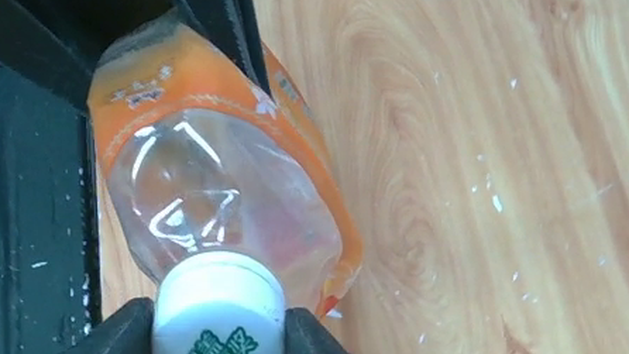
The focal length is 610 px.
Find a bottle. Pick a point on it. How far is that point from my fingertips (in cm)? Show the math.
Where the fingertips would meet: pixel (216, 316), depth ~ 14.9 cm
Bottle: pixel (236, 222), depth ~ 15.2 cm
Ahead = object depth - fingertip depth = 15.2 - 14.9 = 0.3 cm
Right of the fingertips ~ 0.5 cm
Down from the fingertips ~ -2.3 cm
Total distance = sqrt(ahead**2 + right**2 + down**2) = sqrt(0.3**2 + 0.5**2 + (-2.3)**2) = 2.4 cm
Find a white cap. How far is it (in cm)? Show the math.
Location: (219, 302)
Opposite edges: (154, 323), (282, 330)
Size in the image = sqrt((282 - 154)**2 + (330 - 323)**2) = 128 px
Real size ~ 2.8 cm
Distance from the camera = focal length * real size / size in the image = 610 * 2.8 / 128 = 13.3 cm
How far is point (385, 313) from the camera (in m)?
0.296
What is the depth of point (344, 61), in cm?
34.5
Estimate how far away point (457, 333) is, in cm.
28.7
